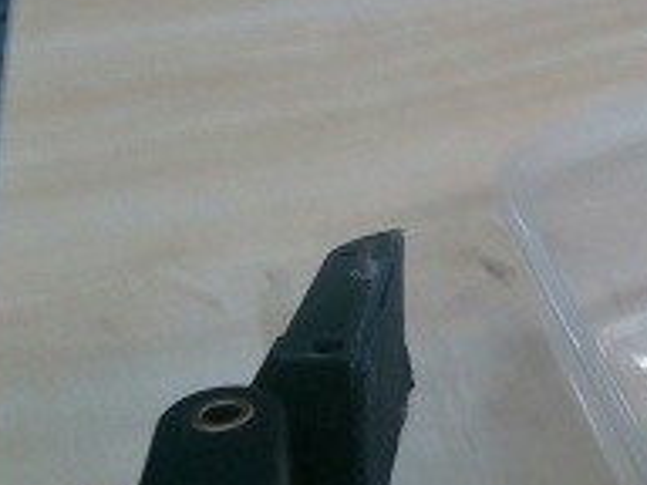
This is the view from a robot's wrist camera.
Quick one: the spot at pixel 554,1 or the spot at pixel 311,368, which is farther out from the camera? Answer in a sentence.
I'd go with the spot at pixel 554,1.
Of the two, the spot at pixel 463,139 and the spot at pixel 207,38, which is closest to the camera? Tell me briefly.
The spot at pixel 463,139.
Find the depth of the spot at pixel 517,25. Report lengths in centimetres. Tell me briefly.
About 25.8 cm from the camera.
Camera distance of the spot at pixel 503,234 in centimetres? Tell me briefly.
21.3 cm, roughly.
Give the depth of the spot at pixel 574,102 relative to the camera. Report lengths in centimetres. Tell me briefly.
Depth: 23.6 cm.
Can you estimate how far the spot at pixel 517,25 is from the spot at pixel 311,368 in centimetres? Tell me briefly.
Approximately 21.5 cm.
